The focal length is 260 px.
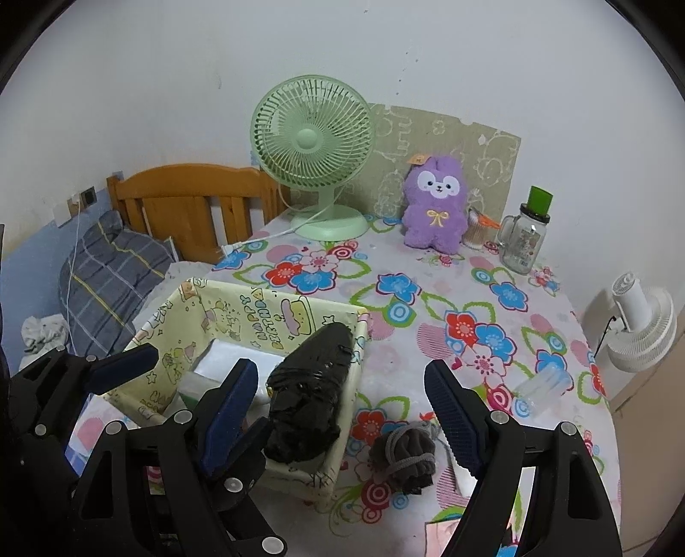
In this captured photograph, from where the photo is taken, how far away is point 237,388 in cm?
9.1

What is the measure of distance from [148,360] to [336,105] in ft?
1.358

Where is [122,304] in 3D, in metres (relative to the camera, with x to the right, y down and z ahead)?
(-0.688, 0.034, 0.621)

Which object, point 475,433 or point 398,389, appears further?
point 398,389

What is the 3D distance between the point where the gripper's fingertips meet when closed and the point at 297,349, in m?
0.056

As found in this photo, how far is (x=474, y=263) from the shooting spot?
49.2cm

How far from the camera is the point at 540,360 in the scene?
297 mm

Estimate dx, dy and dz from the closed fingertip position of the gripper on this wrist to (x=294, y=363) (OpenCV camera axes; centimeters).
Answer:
(-3.1, 0.8, 3.5)

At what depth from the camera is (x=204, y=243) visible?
2.746ft

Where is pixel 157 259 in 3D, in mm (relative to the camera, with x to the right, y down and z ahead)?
(-650, -123, 771)

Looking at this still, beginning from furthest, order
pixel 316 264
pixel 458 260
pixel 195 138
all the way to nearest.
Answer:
1. pixel 195 138
2. pixel 458 260
3. pixel 316 264

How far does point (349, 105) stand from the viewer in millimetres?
340

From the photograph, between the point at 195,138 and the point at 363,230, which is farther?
the point at 195,138

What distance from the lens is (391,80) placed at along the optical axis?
17.25 inches

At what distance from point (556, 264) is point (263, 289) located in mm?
752

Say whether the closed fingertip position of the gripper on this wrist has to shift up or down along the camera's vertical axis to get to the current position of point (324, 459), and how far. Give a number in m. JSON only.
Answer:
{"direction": "down", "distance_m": 0.058}

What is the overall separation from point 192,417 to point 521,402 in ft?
1.099

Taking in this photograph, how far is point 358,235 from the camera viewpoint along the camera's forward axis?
55.1 centimetres

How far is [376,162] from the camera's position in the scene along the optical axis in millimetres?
574

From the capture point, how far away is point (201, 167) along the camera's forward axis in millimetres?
647

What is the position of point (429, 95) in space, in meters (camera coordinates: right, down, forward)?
(0.197, -0.438, 0.437)

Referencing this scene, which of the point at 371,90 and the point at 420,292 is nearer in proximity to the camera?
the point at 420,292

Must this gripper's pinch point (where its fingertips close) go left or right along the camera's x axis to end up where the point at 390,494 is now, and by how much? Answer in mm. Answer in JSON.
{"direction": "right", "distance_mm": 43}

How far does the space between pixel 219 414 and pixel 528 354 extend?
0.394m

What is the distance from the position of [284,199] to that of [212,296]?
478 mm

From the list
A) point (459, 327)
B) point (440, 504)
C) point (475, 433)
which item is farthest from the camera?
point (459, 327)

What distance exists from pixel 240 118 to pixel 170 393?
0.680 m
